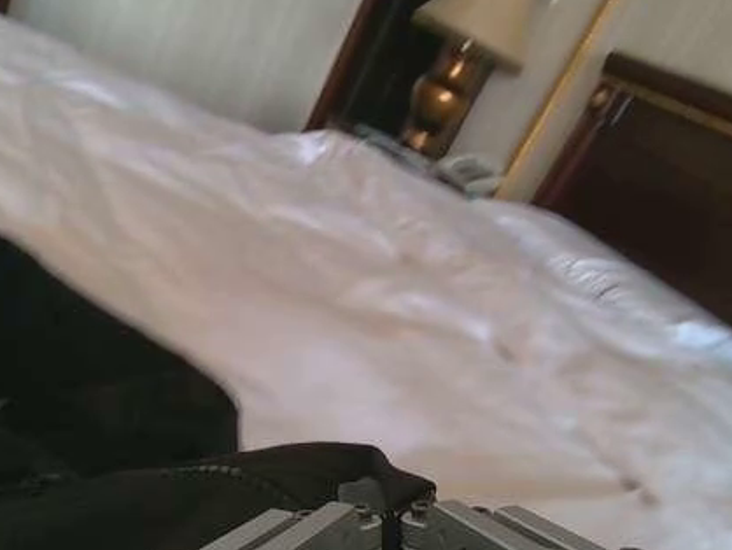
Seen from the camera, the point at <471, 405> lies at a depth of 752 mm.
Seen from the camera, the point at <98, 32> lies at a depth of 3200 mm.
Seen from the camera, the point at <37, 9> lies at a depth of 3045 mm.
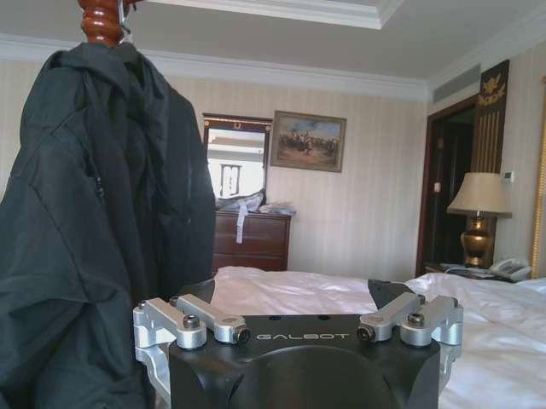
Seen from the camera, the point at <359, 167> lies at a depth of 3834 mm.
Seen from the camera, the point at <291, 69> lies at a depth of 3718 mm.
Seen from the camera, the point at <332, 100> lies at a depth of 3777 mm.
